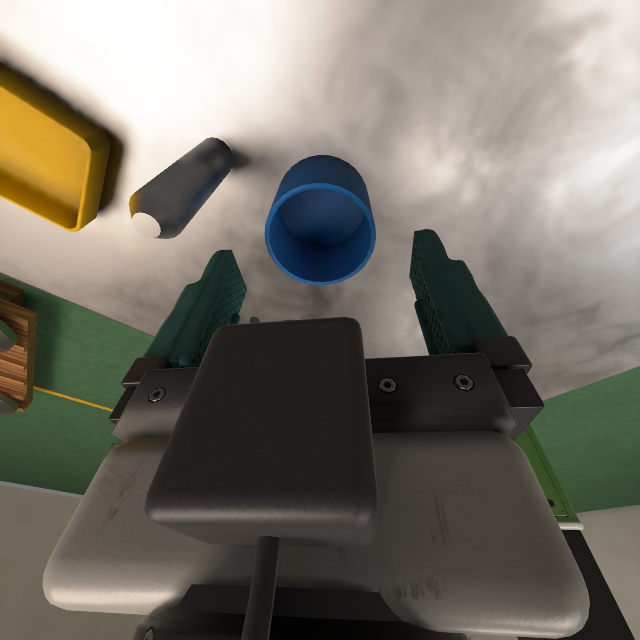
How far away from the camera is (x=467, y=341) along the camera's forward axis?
87 mm

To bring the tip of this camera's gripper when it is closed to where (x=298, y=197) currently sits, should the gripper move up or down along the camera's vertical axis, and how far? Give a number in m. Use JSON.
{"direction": "up", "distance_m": 0.061}

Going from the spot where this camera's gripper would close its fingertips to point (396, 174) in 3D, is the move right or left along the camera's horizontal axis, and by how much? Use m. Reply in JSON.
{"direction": "right", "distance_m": 0.054}

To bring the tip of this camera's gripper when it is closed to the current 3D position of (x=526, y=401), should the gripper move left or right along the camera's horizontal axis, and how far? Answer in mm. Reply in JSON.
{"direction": "right", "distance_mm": 51}

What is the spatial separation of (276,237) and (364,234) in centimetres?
6.4

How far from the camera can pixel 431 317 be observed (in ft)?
0.386

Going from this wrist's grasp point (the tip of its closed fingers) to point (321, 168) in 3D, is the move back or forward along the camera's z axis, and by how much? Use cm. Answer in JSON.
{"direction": "forward", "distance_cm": 2.0}

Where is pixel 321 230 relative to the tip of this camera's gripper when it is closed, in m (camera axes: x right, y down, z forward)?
(0.000, -0.042, 0.077)

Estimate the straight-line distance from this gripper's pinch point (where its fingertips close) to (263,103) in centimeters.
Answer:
11.3

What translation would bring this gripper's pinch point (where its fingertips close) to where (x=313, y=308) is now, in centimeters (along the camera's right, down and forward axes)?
(-0.8, 1.9, 14.4)

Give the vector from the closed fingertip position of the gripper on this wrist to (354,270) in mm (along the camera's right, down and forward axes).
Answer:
(23, -3, 42)

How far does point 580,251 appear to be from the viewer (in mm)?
241

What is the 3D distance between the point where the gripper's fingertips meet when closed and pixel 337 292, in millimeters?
128

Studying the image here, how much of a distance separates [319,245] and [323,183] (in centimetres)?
8.5

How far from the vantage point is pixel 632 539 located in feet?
12.040

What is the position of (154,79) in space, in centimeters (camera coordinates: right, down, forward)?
(-10.1, -14.6, 17.1)

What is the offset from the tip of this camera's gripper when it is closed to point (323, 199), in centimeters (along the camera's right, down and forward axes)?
(0.1, -6.0, 5.9)

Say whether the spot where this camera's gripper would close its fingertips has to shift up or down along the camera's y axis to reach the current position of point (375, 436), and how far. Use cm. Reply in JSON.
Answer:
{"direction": "down", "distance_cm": 5.7}

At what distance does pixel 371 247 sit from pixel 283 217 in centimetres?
8.3

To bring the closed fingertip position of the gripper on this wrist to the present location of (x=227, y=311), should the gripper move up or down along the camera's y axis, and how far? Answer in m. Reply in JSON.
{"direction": "down", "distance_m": 0.027}
